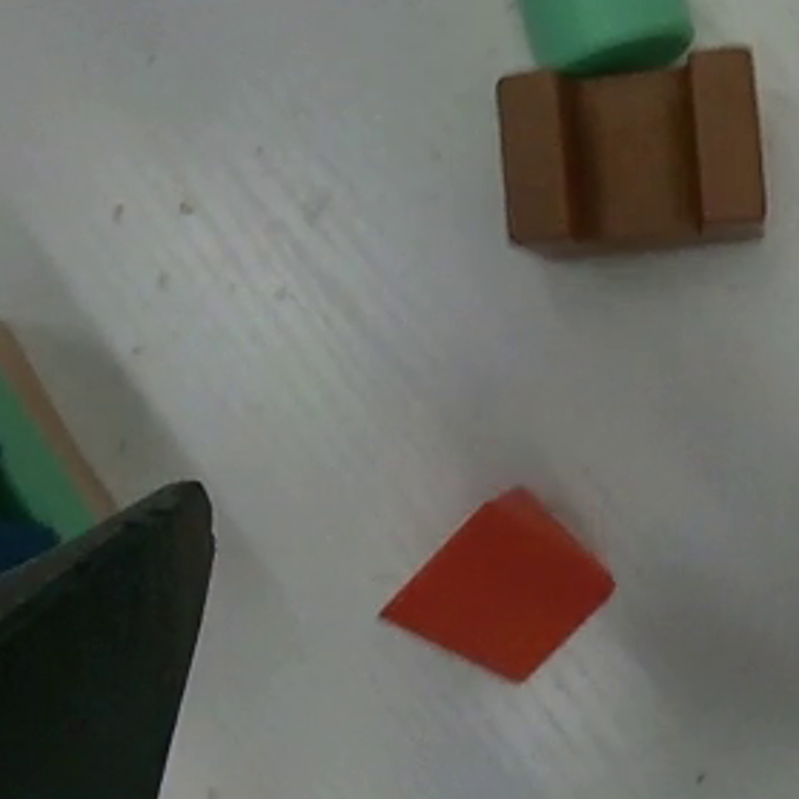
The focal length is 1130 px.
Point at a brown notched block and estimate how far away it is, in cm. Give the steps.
Position in the image: (642, 158)
Endpoints: (502, 165), (759, 141)
Span in the image = √((759 - 502)² + (165 - 141)²) = 258 px
Real span ≈ 4.4 cm
Depth = focal length × real span / span in the image = 1130 × 4.4 / 258 = 19.3 cm
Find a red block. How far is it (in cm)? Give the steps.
Position in the image: (508, 588)
Endpoints: (450, 650), (565, 530)
Span in the image = √((565 - 450)² + (650 - 530)²) = 166 px
Real span ≈ 3.1 cm
Depth = focal length × real span / span in the image = 1130 × 3.1 / 166 = 21.1 cm
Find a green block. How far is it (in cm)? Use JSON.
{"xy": [32, 485], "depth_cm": 21.3}
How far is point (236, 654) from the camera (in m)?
0.232
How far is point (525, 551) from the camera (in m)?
0.206
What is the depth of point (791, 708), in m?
0.213
